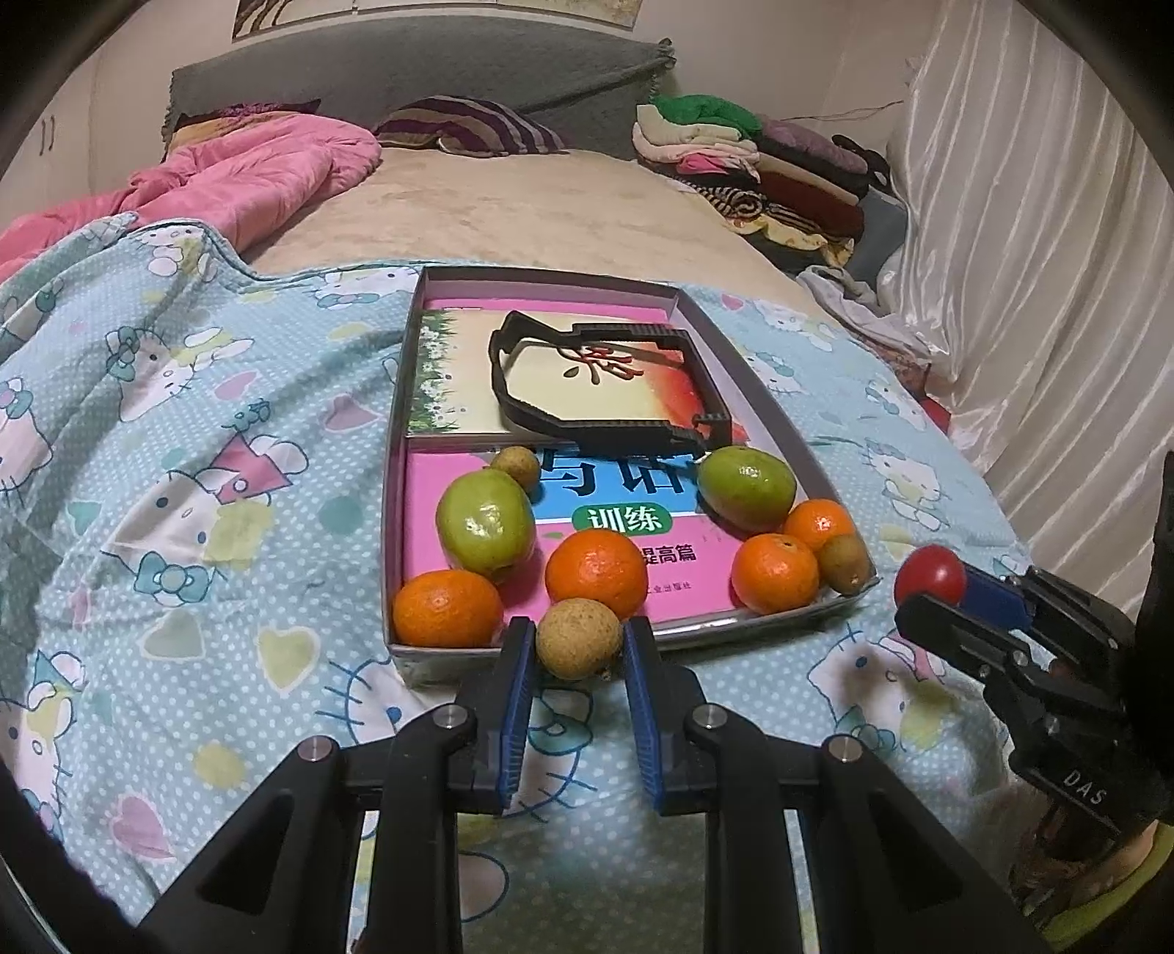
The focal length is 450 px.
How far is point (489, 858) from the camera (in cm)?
11.4
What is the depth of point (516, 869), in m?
0.113
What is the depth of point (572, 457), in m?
0.237
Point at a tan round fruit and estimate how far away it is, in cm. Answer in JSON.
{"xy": [578, 637], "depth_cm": 11.0}
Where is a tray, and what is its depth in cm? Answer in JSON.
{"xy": [412, 657], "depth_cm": 13.1}
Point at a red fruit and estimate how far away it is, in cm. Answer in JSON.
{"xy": [931, 577], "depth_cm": 11.8}
